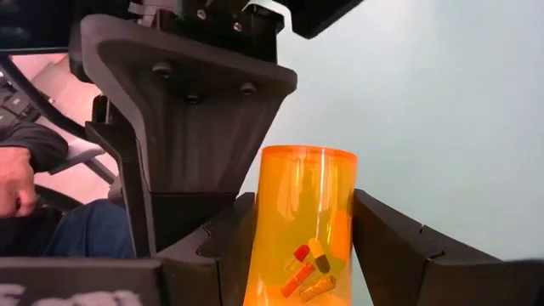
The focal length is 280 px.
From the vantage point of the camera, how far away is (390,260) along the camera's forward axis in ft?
0.235

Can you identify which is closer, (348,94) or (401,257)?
(401,257)

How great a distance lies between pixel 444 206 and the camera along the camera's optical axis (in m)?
0.159

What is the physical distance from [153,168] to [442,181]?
16.5cm

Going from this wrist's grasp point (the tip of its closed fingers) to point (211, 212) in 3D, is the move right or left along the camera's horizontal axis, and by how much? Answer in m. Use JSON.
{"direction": "left", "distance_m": 0.031}

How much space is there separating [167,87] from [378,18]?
29.8cm

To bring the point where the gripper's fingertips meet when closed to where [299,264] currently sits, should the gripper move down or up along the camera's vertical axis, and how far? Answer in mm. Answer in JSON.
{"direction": "down", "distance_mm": 18}

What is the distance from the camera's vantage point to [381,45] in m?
0.274

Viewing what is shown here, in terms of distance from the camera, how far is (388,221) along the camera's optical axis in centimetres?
7.6

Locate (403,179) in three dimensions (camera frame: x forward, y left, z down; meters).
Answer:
(0.181, -0.086, 0.017)

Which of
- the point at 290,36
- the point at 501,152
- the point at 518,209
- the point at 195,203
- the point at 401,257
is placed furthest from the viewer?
the point at 290,36

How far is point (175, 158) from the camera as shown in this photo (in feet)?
0.272

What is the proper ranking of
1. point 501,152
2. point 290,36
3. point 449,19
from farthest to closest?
point 290,36, point 449,19, point 501,152

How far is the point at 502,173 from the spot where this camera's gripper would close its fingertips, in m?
0.128

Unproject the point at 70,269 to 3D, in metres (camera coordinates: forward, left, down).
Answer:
(0.034, 0.026, 0.015)

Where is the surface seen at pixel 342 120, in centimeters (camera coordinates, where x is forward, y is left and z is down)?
(24.0, -6.1, -2.9)

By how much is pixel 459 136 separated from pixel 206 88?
6.79 inches

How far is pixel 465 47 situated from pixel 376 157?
12.1 cm

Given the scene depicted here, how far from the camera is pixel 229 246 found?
0.066 meters

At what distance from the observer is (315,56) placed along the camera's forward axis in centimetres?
32.2

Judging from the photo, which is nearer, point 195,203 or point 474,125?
point 195,203

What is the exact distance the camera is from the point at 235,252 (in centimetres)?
7.2

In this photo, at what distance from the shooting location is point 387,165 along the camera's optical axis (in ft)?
0.633

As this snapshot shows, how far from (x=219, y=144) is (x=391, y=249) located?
0.058 metres

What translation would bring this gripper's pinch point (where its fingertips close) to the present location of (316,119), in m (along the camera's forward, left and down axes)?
(0.148, -0.030, -0.050)

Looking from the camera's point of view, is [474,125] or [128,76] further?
[474,125]
